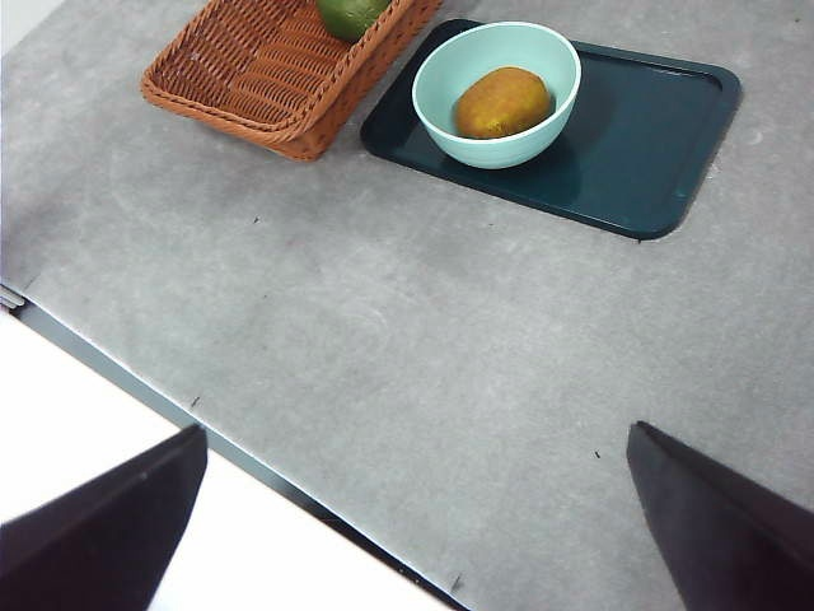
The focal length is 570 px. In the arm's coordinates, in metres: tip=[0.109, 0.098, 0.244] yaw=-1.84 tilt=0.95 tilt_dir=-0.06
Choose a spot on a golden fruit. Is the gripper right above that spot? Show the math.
Golden fruit: at (505, 102)
Spot straight below the gripper: (533, 573)
Offset right in the picture ≈ 0.016 m, after correcting for the viewing angle (in raw pixels, the point is left of the landing spot)
Offset up in the picture ≈ 0.297 m
Picture right, in the arm's axes = (cos(yaw), sin(yaw)) = (cos(-1.84), sin(-1.84)) = (-0.266, -0.964)
Picture up, in the arm's axes = (-sin(yaw), cos(yaw)) = (0.964, -0.266)
Move = offset right × picture right + offset up × picture up = 0.016 × (-0.266, -0.964) + 0.297 × (0.964, -0.266) = (0.282, -0.094) m
Target = tip + move = (0.109, 0.098) + (0.282, -0.094) = (0.391, 0.004) m
Distance to move = √(0.282² + (-0.094)²) = 0.297 m
Lined up (within 0.02 m)? 0.297 ≥ 0.02, so no
